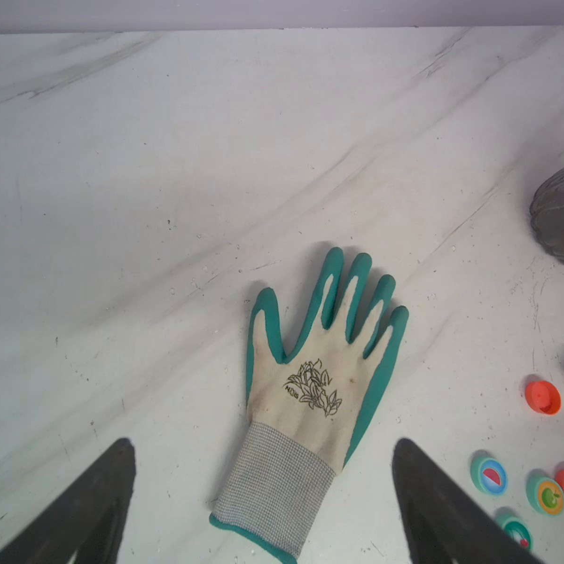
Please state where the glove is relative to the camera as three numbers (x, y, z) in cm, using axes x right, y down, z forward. (3.7, 8.4, 25.4)
